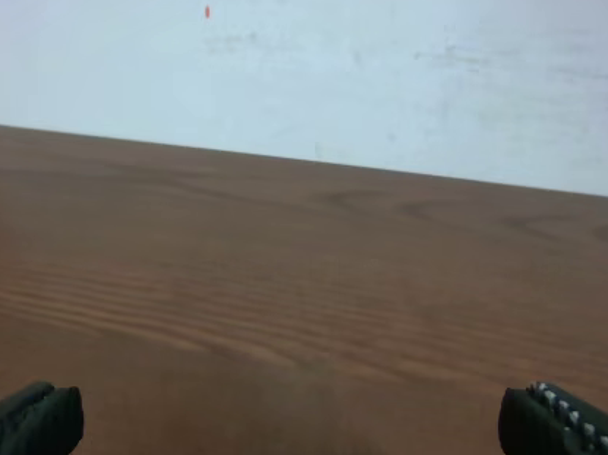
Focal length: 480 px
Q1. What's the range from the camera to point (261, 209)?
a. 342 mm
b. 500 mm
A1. b

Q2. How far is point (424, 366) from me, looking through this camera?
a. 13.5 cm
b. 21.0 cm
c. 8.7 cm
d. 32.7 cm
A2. d

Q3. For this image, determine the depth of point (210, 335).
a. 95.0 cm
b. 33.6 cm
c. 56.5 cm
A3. b

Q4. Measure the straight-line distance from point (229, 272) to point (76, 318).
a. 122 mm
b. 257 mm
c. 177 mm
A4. a

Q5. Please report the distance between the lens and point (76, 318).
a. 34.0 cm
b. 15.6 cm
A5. a

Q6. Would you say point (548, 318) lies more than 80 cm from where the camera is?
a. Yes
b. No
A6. b

